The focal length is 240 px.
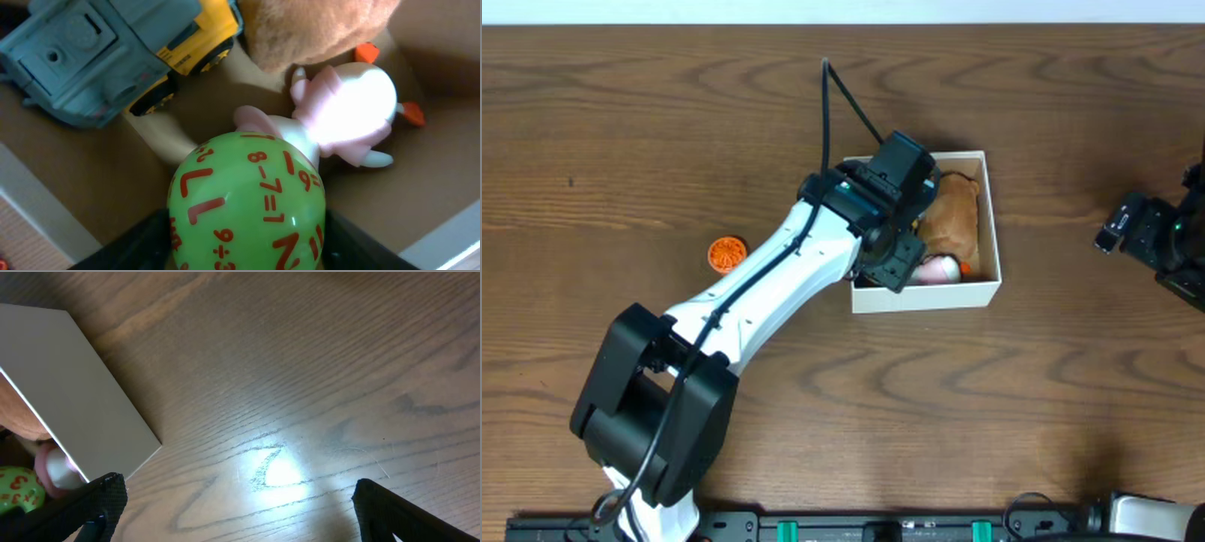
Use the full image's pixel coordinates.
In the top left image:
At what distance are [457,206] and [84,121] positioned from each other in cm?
15.9

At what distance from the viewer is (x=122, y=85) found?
0.103m

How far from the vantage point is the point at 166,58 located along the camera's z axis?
0.354ft

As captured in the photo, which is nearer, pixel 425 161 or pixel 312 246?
pixel 312 246

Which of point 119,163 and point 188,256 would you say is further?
point 119,163

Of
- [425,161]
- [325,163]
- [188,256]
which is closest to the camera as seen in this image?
[188,256]

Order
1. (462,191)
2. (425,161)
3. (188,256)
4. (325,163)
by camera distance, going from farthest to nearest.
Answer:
(325,163) → (425,161) → (462,191) → (188,256)

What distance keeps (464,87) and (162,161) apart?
192 millimetres

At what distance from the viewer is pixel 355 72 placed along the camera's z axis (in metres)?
0.133

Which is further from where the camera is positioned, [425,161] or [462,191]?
[425,161]

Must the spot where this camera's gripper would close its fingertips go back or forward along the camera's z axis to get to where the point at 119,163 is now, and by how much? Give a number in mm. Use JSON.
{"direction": "forward", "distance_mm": 37}

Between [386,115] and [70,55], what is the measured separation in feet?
0.499

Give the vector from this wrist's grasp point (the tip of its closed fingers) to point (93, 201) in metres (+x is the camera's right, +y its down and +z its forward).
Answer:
(-0.060, -0.006, 0.004)

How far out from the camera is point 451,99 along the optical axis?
15.0 centimetres

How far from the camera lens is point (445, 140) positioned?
0.125m

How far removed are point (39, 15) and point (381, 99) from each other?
0.158 m

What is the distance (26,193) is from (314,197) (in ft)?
0.307

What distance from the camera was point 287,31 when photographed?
0.106 meters

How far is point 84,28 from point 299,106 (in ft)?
0.374

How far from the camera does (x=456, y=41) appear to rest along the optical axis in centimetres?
12.3

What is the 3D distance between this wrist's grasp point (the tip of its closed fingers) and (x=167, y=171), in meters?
0.095

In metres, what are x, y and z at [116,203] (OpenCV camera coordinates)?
(-0.057, 0.031, 0.110)

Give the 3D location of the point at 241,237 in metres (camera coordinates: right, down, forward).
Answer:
(0.000, 0.030, 0.072)

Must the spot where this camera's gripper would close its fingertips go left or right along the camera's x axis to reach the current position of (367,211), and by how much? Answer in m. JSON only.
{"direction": "right", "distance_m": 0.062}

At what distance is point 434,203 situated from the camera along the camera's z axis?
99mm

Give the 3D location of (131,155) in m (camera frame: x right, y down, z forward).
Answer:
(-0.067, 0.012, 0.146)

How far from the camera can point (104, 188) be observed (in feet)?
0.359
